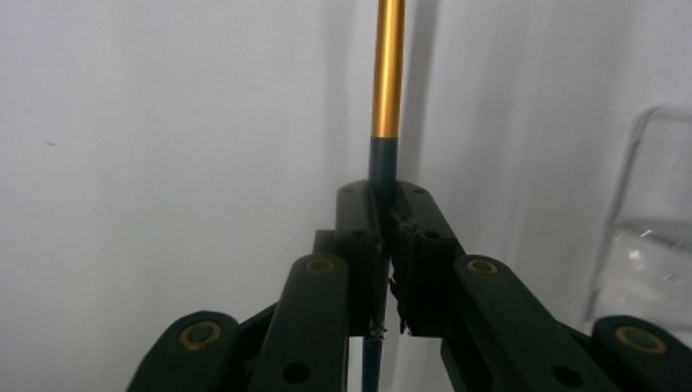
How much distance separates the camera from pixel (333, 258)?
1) 12.1 cm
2) 7.1 cm
2

How much distance separates the camera from pixel (449, 342)?
1) 7.2 cm
2) 10.7 cm
1

How much distance separates the camera from pixel (44, 124)?
1) 13.3 cm
2) 28.7 cm
1

How much distance separates the camera from pixel (115, 216)?
1) 25.1 cm
2) 14.0 cm
2

